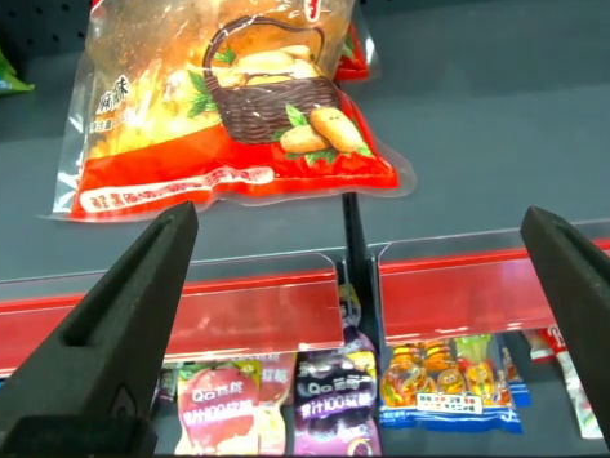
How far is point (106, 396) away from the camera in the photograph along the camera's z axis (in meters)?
0.074

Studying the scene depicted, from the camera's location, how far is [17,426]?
2.49 inches

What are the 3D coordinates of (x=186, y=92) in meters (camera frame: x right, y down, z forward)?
(-0.072, -0.084, 0.263)

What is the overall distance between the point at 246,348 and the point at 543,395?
1.540 feet

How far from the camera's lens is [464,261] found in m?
0.189

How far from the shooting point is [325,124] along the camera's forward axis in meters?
0.228

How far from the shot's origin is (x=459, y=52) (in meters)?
0.316

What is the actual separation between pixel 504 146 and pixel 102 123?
0.242 metres

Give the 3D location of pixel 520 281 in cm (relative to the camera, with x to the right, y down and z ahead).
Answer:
(10.1, 2.5, 19.1)

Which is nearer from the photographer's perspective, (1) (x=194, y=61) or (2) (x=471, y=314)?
(2) (x=471, y=314)

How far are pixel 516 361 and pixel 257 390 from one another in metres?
0.359

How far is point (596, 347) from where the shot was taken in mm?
87

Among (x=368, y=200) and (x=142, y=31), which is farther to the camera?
(x=142, y=31)

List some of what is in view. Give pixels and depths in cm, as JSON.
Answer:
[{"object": "potato-chip bag", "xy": [228, 101], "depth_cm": 25.3}]

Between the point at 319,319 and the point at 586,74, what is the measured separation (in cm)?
24.5

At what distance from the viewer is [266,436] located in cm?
56.4

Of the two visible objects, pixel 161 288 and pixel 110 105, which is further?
pixel 110 105

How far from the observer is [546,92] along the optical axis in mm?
265
